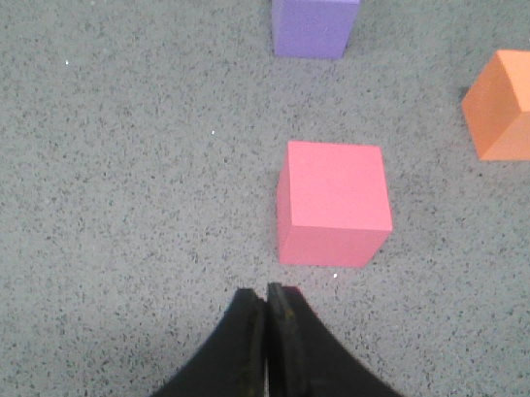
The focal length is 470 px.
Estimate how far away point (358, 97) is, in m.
0.406
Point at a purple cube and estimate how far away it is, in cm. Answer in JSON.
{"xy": [314, 27], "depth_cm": 39.6}
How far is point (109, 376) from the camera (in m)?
0.277
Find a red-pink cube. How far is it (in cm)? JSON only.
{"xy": [333, 202], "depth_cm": 28.0}
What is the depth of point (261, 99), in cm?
39.2
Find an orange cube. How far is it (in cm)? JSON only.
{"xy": [522, 104], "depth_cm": 33.8}
